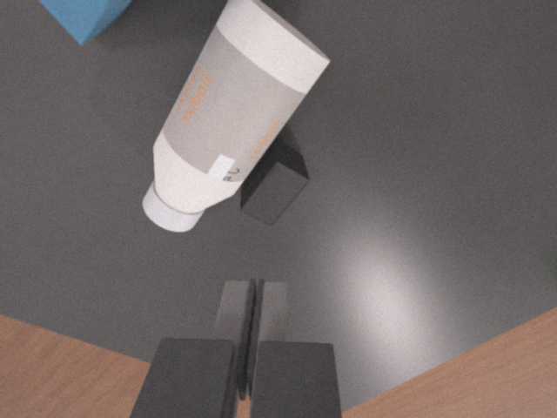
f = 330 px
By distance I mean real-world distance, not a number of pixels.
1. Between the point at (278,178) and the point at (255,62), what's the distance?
6cm.
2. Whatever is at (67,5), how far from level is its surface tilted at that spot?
44 deg.
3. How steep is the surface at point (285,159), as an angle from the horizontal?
90 deg.
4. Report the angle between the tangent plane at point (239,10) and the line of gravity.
38 deg.
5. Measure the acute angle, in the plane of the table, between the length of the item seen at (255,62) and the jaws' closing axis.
55 deg.
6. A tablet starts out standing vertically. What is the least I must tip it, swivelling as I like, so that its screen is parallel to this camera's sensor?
53 deg.
